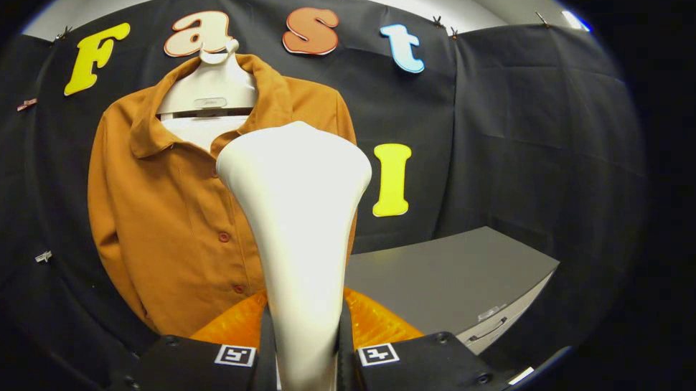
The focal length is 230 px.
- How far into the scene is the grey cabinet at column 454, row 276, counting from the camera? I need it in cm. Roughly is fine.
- About 42 centimeters.
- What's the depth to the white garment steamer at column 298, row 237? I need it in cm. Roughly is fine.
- About 10 centimeters from the camera.
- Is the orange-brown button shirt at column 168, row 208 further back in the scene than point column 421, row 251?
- no
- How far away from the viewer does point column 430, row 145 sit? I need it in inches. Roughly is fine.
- I'd say 39 inches.
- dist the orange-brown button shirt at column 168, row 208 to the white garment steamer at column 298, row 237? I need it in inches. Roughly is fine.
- I get 10 inches.
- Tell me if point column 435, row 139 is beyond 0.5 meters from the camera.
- yes
